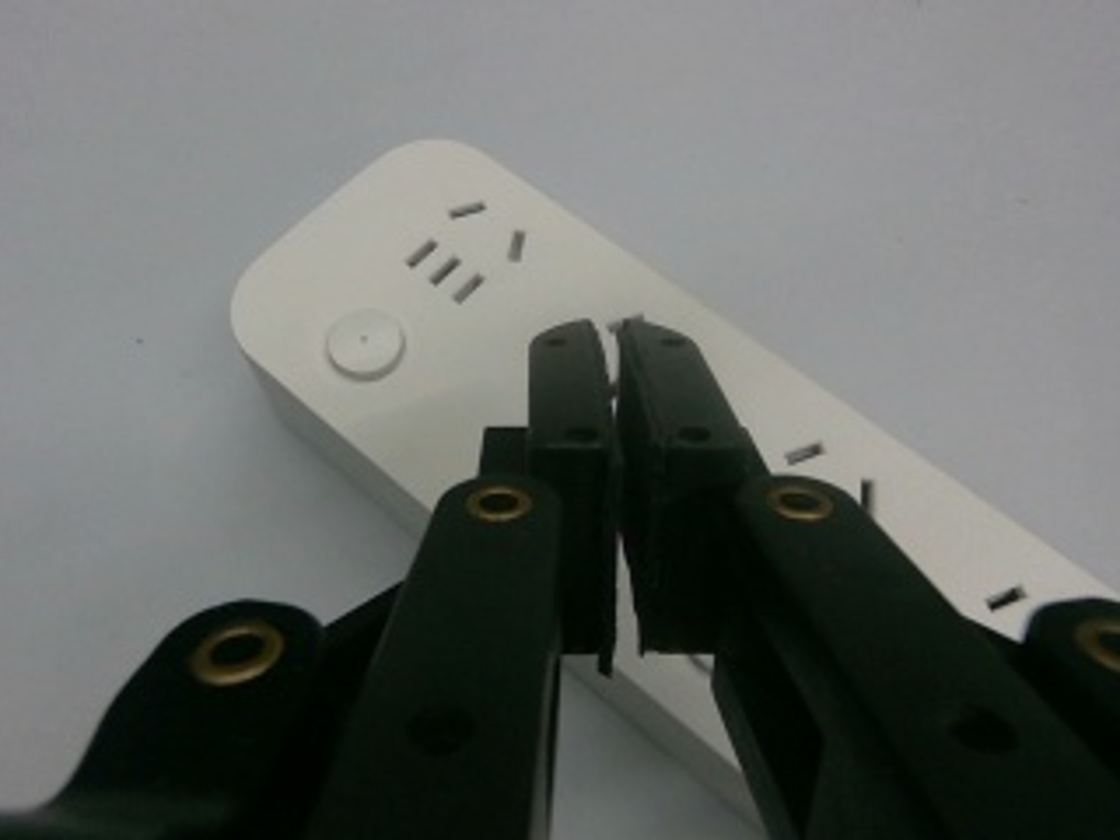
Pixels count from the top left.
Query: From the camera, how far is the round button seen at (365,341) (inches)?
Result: Looks like 5.6 inches.
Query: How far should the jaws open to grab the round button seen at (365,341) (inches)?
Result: My estimate is 0.6 inches.
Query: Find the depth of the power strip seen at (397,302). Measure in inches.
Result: I'd say 5.9 inches.
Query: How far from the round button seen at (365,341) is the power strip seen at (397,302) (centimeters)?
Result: My estimate is 1.1 centimeters.
